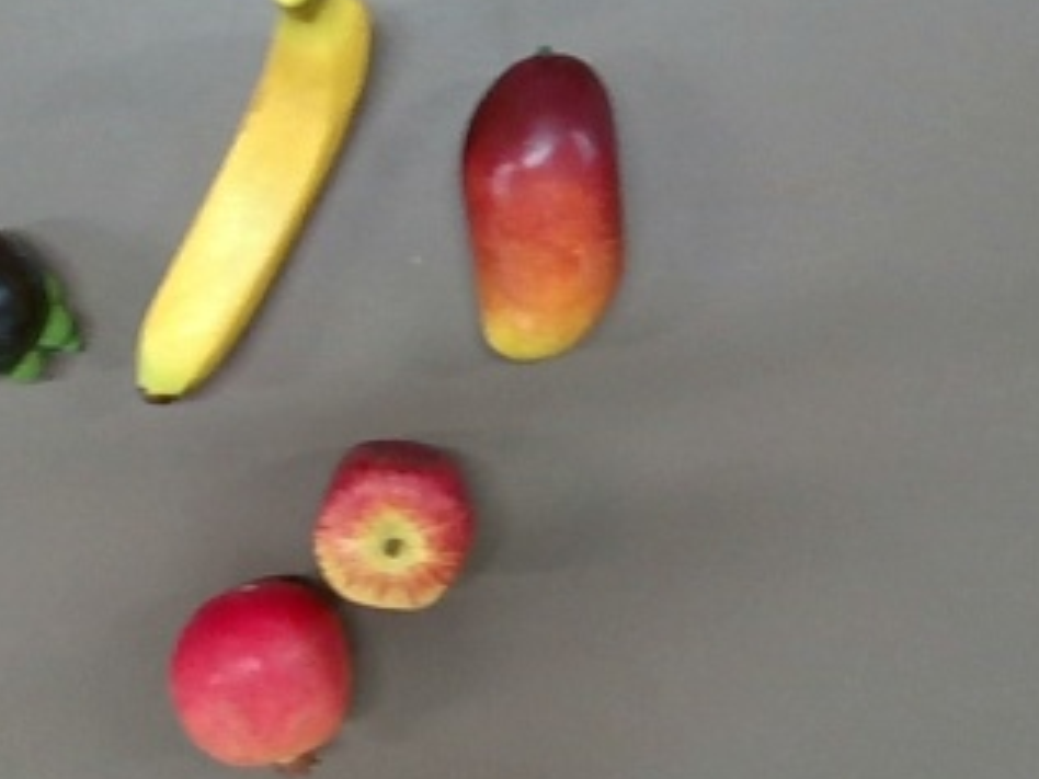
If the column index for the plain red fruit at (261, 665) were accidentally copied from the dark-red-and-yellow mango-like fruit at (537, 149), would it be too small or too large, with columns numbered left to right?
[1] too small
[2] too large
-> 2
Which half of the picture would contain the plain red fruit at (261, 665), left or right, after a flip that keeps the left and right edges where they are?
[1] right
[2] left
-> 2
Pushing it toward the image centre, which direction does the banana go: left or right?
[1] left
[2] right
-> 2
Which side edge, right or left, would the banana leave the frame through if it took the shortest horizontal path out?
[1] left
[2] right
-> 1
